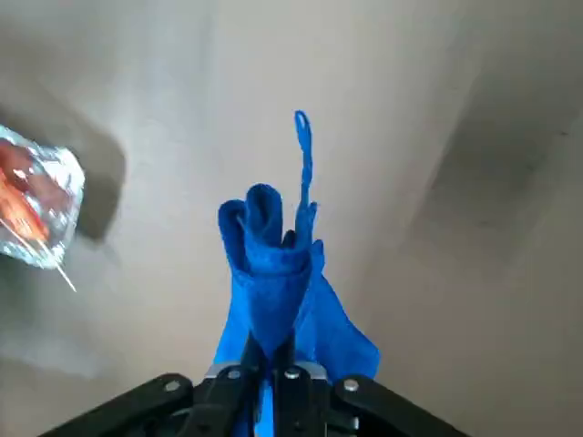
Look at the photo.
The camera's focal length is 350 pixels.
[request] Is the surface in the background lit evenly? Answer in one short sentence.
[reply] No, it has brighter patches and some darker, shadowy areas.
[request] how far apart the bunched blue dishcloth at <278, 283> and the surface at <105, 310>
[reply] ~47.1 cm
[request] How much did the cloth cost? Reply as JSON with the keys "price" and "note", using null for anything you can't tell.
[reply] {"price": null, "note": "The photo doesn't show what the cloth cost, so I can't tell."}
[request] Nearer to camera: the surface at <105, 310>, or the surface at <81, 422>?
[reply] It's the surface at <81, 422>.
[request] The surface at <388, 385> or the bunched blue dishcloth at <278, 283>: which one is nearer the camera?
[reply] The nearer one is the bunched blue dishcloth at <278, 283>.
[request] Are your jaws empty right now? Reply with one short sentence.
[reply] No, they're holding a piece of fabric.
